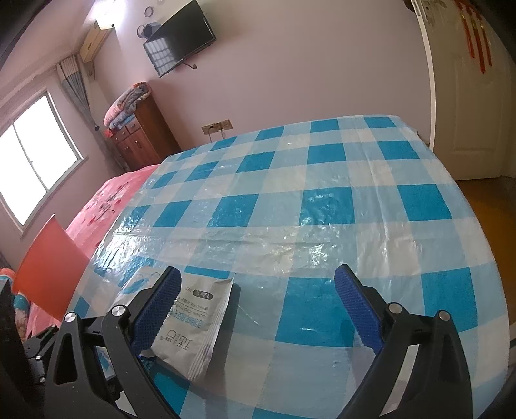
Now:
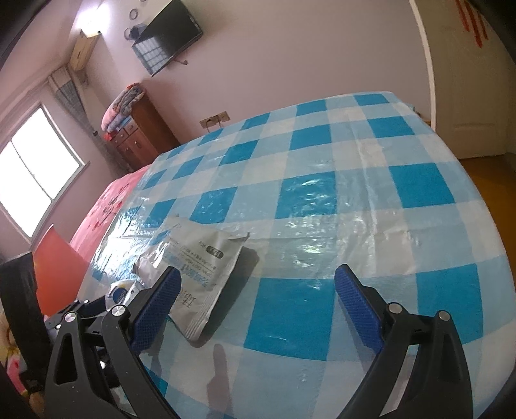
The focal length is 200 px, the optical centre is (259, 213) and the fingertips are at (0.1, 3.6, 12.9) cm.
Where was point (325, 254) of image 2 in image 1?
[346, 257]
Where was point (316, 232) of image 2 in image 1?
[337, 239]
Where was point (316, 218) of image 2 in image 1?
[336, 227]
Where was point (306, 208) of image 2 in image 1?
[328, 218]
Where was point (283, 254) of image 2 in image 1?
[308, 256]
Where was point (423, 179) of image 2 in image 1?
[426, 198]
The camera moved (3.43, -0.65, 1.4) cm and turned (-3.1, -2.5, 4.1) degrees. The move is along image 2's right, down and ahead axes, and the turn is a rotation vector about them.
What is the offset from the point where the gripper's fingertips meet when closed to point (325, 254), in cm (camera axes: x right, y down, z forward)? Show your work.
In image 1: (346, 257)
Lens distortion: too large to triangulate
Estimated depth ~ 13.8 cm
Right of the camera ~ 4.8 cm
Down from the camera ~ 3.0 cm
From the fingertips = (right, down, depth) - fingertips = (4.8, 3.0, 13.8) - (0.1, 3.6, 12.9) = (4.7, -0.6, 0.9) cm
Is that point where the fingertips would close? maybe
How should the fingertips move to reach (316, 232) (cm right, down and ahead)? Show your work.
In image 1: (337, 239)
Lens distortion: too large to triangulate
Estimated depth ~ 15.3 cm
Right of the camera = (x - centre x) * depth / focal length = (316 - 259) * 15.3 / 200 = 4.4 cm
Down from the camera = (y - centre y) * depth / focal length = (232 - 213) * 15.3 / 200 = 1.5 cm
From the fingertips = (right, down, depth) - fingertips = (4.4, 1.5, 15.3) - (0.1, 3.6, 12.9) = (4.3, -2.1, 2.4) cm
Is that point where the fingertips would close? no
